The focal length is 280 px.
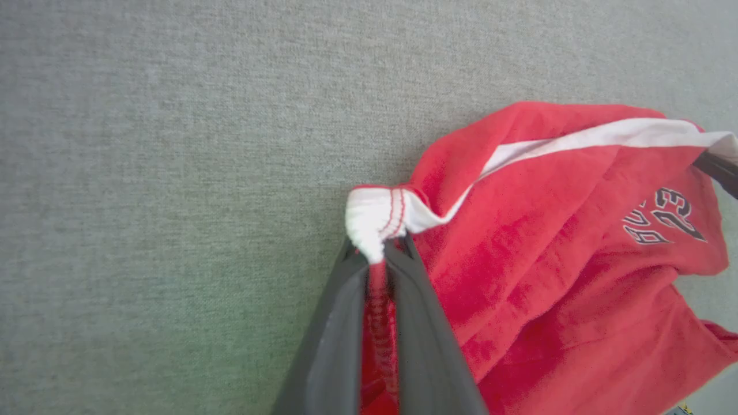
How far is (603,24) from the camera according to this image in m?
0.173

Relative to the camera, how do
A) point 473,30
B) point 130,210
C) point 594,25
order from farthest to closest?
1. point 594,25
2. point 473,30
3. point 130,210

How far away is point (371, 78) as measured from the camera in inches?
4.71

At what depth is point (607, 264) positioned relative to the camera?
0.128 meters

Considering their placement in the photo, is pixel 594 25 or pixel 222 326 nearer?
pixel 222 326

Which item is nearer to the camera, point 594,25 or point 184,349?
point 184,349

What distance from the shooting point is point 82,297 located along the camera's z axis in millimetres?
87

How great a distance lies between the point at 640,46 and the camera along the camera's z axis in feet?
0.601

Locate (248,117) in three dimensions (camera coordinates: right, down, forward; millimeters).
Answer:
(-44, -30, 104)

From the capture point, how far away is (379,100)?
0.120 m

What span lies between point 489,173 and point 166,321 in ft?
0.433

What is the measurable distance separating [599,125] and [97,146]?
0.216 meters

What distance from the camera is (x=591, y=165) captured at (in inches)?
4.93

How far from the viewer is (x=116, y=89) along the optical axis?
0.305 ft

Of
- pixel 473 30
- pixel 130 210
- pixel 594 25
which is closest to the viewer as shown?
pixel 130 210

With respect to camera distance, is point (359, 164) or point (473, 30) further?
point (473, 30)

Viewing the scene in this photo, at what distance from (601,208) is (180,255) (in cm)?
17.9

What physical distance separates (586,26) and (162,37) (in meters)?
0.225

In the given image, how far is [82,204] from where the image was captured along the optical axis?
0.088 m

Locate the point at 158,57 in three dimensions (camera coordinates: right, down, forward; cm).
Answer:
(-7.4, -5.0, 9.7)

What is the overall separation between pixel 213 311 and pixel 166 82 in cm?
8.3

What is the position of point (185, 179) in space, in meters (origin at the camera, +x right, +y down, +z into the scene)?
(-0.064, -0.006, 0.097)

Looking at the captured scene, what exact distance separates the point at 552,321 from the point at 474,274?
4.5 centimetres
